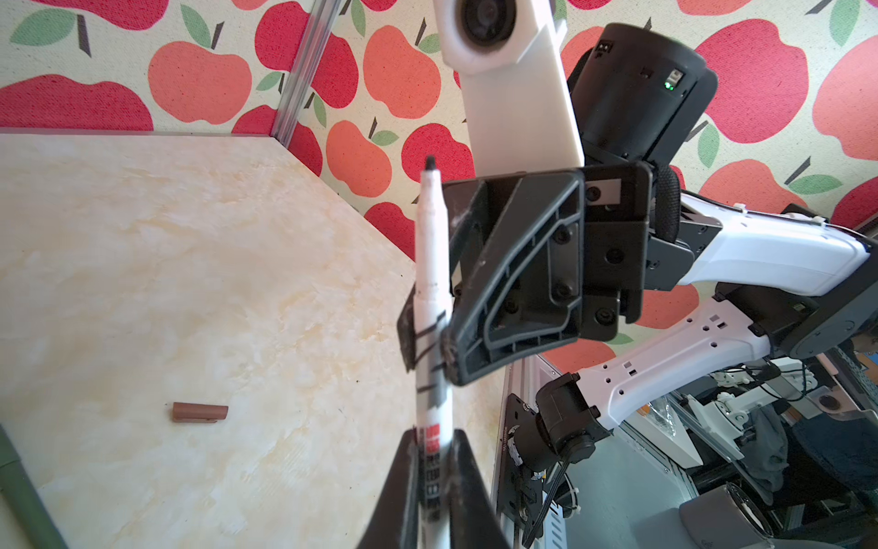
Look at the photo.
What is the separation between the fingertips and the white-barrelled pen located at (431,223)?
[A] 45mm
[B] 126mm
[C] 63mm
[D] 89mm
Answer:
C
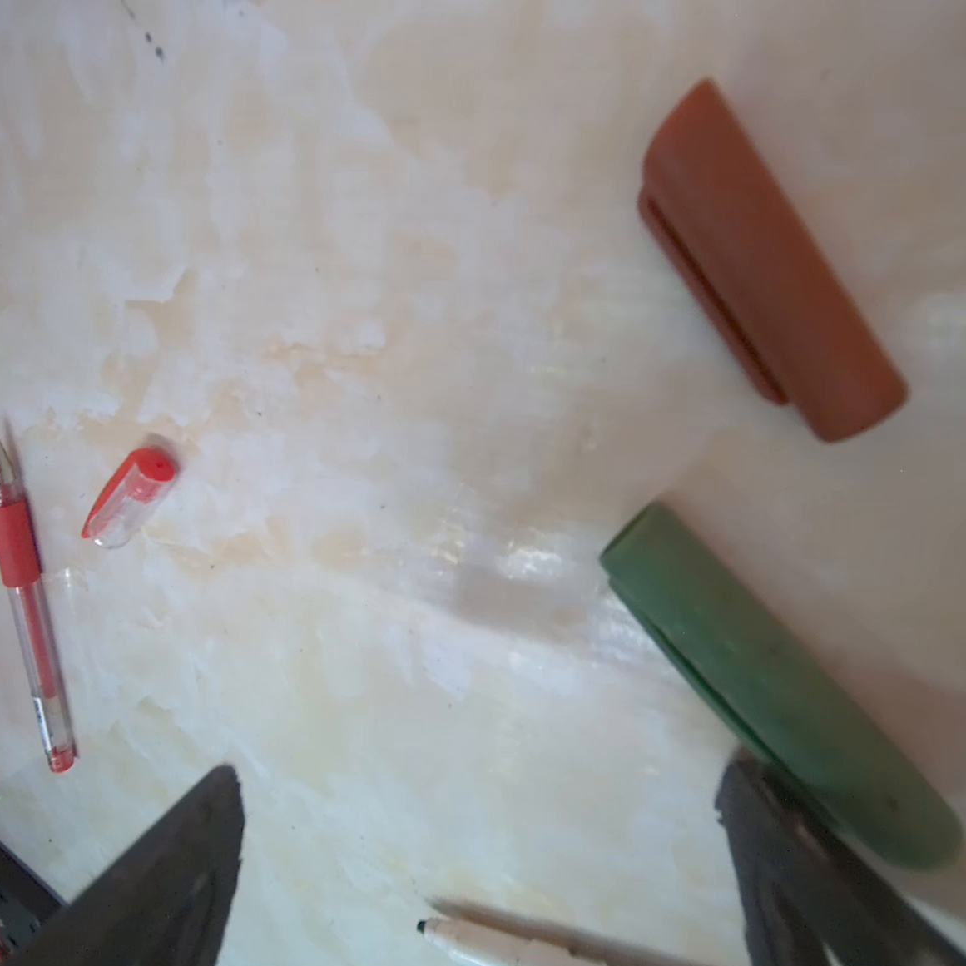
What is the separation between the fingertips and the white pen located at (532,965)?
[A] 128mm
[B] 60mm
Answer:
B
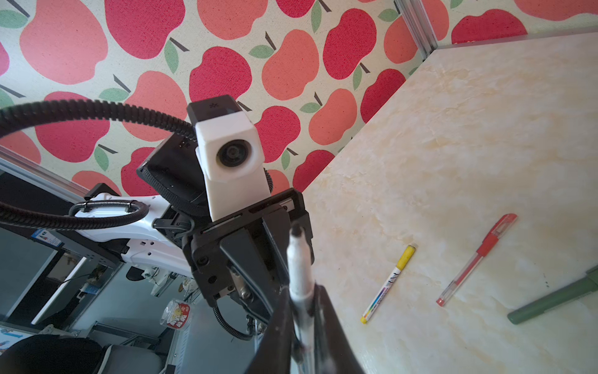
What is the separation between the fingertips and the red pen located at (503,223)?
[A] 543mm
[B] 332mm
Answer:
B
